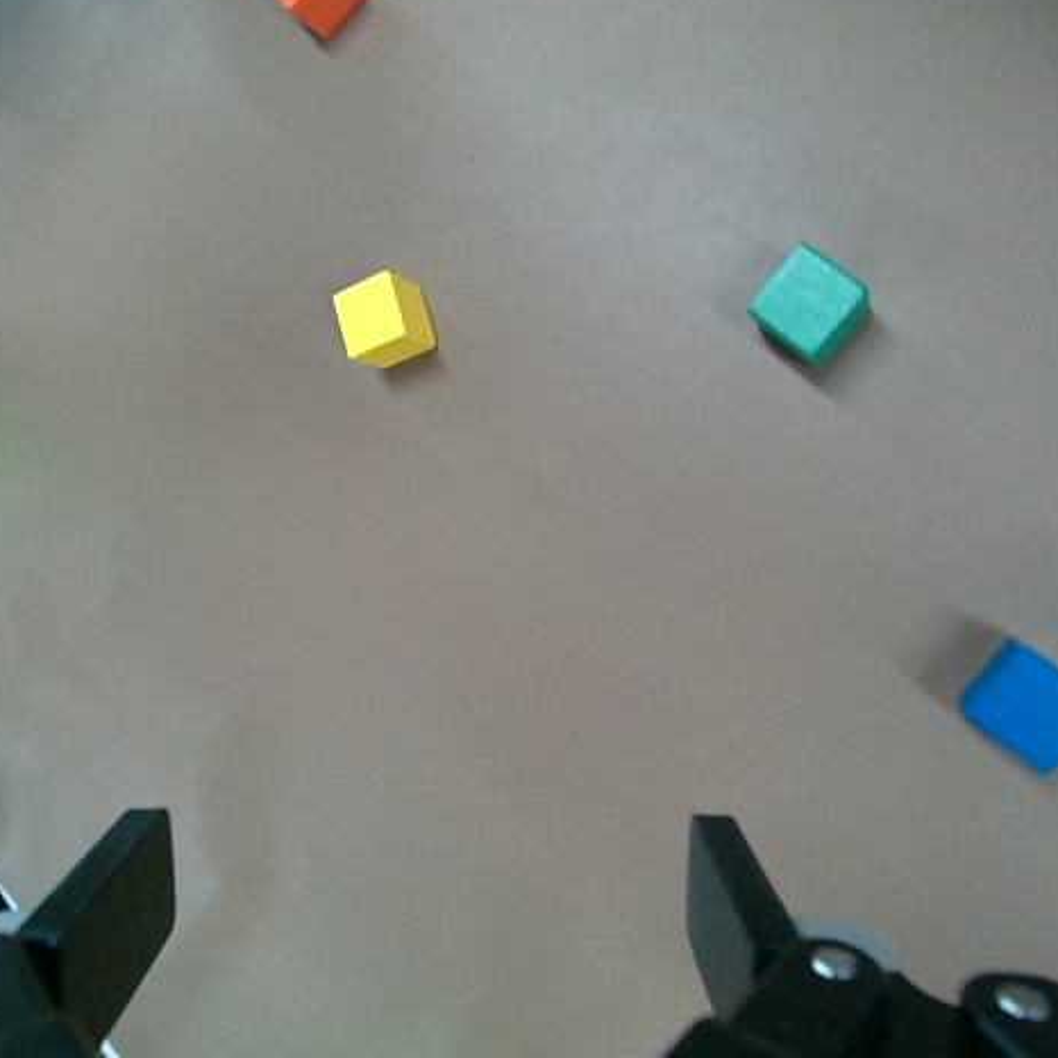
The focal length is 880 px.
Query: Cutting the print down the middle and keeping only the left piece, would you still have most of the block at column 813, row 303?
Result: no
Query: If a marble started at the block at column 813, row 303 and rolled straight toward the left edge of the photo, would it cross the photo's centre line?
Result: yes
